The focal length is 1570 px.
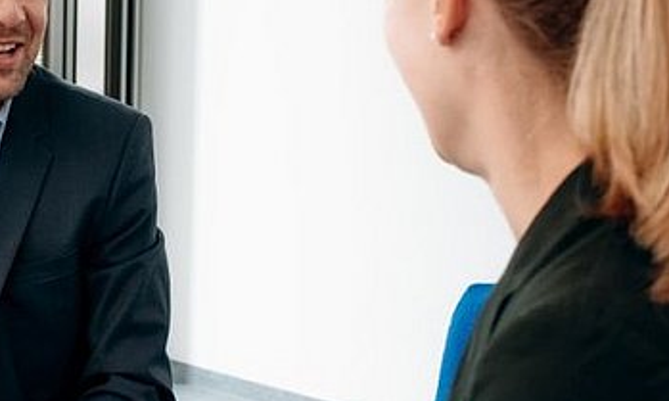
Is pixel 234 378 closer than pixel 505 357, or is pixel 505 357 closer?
pixel 505 357

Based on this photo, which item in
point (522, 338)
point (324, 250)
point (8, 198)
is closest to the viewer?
point (522, 338)

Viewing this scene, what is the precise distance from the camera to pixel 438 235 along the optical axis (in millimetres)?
4127

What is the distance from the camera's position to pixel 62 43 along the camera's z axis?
472 cm

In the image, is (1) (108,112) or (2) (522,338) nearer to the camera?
(2) (522,338)

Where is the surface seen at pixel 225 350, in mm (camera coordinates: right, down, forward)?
(-329, 451, 4711)

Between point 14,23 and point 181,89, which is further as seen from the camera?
point 181,89

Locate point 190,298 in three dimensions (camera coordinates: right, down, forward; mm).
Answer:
(-439, 299, 4770)

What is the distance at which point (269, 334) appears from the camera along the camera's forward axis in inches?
180

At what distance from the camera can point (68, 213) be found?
205 cm

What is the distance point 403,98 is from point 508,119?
310 cm

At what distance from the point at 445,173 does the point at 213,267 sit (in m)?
0.93

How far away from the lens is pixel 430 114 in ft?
3.56

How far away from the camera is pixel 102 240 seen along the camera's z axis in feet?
6.85

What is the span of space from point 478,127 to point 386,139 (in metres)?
3.14

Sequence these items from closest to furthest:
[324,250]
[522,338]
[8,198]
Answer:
[522,338] → [8,198] → [324,250]

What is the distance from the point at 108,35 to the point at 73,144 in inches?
102

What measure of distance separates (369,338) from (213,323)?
60 centimetres

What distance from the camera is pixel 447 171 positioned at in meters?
4.09

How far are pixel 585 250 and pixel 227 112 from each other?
144 inches

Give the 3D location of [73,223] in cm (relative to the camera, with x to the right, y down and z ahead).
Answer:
(-34, 3, 205)

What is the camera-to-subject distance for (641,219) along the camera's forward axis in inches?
36.7

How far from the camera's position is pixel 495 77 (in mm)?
1036
